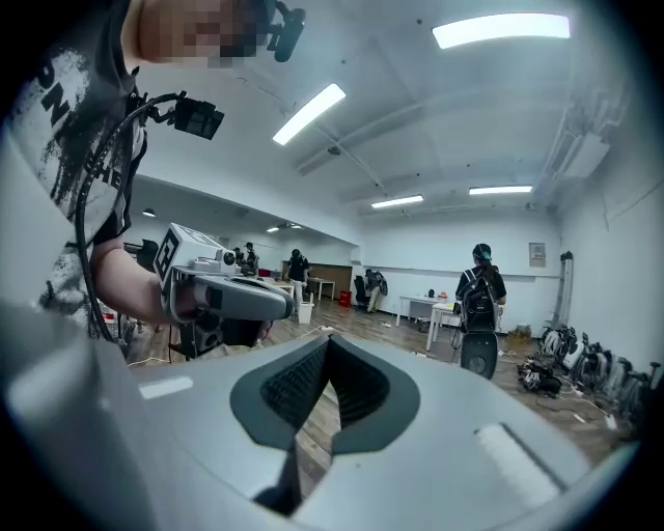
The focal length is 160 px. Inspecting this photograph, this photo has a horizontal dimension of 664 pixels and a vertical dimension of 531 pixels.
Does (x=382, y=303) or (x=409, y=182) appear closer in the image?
(x=409, y=182)

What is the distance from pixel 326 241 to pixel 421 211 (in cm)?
375.4

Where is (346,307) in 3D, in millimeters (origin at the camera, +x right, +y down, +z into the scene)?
(425, 1563, 4972)

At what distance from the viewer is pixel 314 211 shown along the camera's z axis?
4109 mm

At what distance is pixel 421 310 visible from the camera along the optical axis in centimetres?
400.5

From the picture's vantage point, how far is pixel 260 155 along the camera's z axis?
2783 millimetres

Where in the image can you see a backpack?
(477, 291)

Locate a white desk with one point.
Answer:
(441, 304)

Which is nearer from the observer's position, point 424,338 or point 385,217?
point 424,338

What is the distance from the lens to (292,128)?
1.77m

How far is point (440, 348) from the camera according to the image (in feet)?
7.41

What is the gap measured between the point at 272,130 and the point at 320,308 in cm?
437.9

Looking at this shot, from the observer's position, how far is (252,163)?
2.71 metres

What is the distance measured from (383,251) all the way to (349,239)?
3.985ft

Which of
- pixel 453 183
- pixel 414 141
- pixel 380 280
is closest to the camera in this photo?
pixel 414 141

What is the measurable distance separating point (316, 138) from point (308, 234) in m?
3.98

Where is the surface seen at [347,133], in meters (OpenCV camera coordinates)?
(0.262, -2.362, 2.453)

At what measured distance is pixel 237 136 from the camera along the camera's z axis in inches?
88.63

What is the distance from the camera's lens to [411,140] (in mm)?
2277
